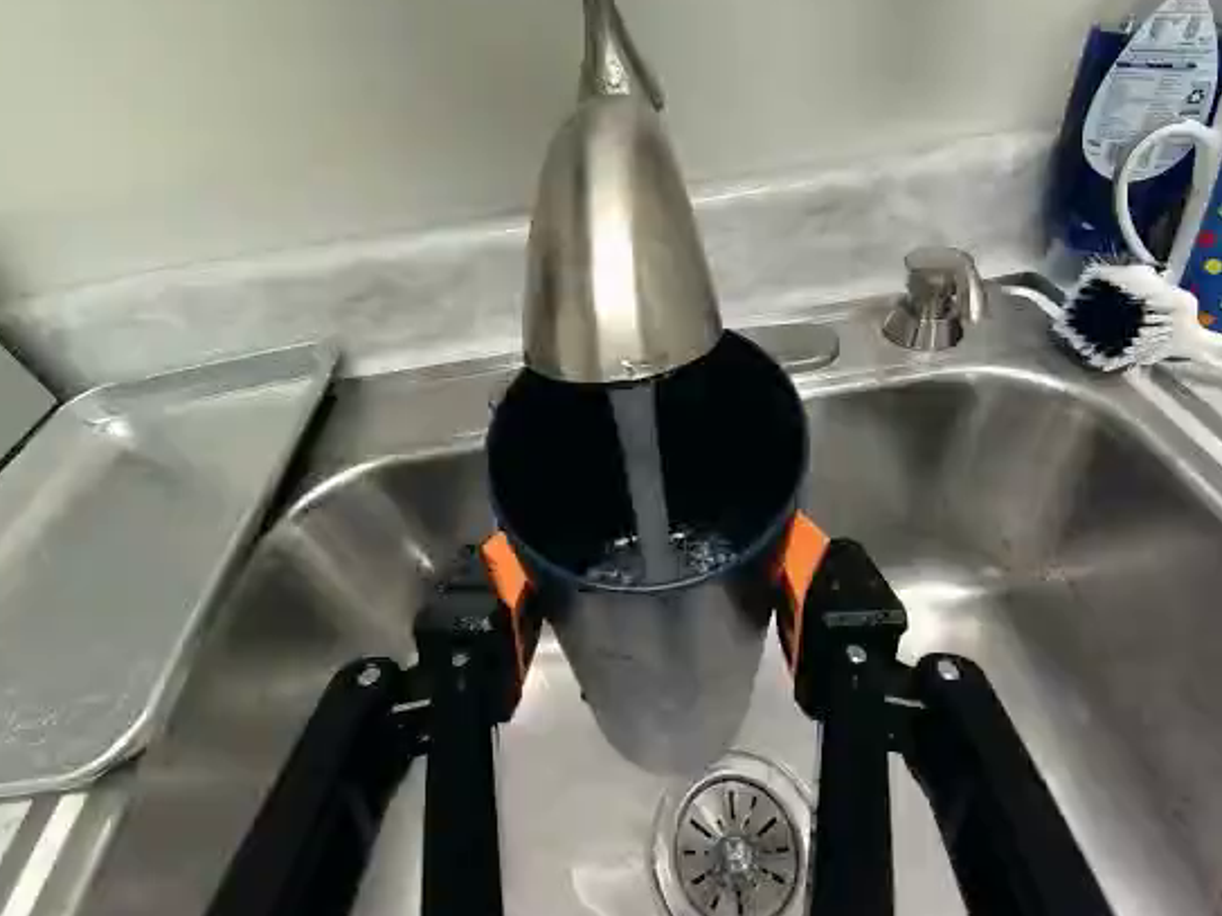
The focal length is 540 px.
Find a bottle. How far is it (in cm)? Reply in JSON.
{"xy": [1175, 34], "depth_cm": 30.4}
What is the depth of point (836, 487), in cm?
41.8
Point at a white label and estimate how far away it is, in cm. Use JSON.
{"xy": [1160, 84], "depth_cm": 32.1}
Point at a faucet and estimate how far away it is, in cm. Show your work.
Location: (919, 331)
Edge pixels: (924, 349), (956, 250)
Apparent size = √((956 - 924)² + (349 - 250)²) = 104 px
Physical size ≈ 7.2 cm
Distance from the camera = focal length · physical size / apparent size = 540 · 7.2 / 104 = 37.4 cm
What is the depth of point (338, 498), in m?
0.366
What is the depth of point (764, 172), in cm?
41.7
